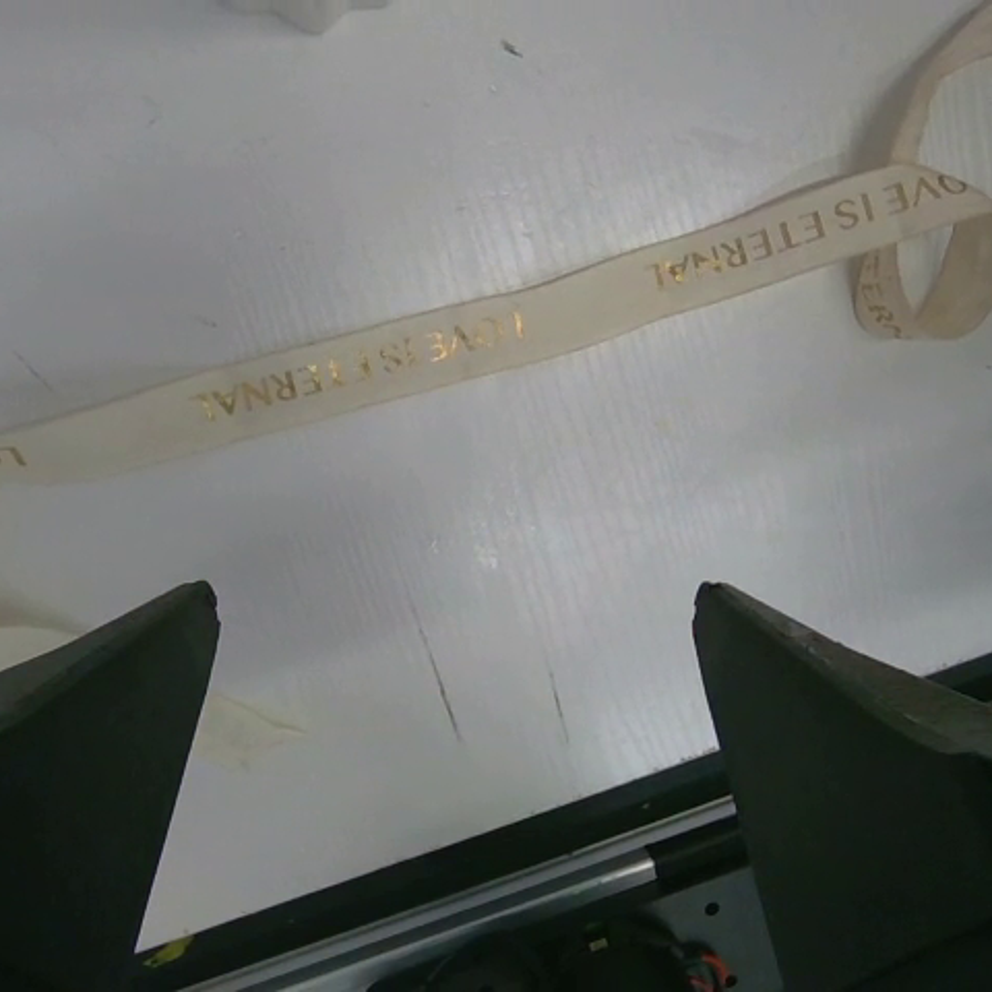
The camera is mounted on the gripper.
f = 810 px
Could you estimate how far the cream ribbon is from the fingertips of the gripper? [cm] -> About 22.8 centimetres.
